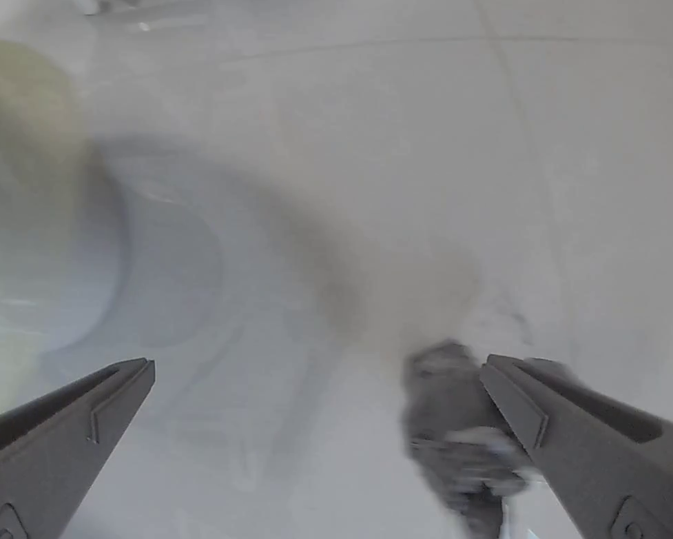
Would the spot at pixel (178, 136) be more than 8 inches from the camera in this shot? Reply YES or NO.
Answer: YES
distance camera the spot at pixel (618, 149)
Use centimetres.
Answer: 29.9 centimetres
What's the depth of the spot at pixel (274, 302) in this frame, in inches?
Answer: 11.2 inches
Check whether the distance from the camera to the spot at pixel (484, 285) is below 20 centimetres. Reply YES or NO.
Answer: NO
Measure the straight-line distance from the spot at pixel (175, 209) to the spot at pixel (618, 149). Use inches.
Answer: 17.2 inches
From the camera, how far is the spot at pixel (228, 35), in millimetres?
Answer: 299 millimetres
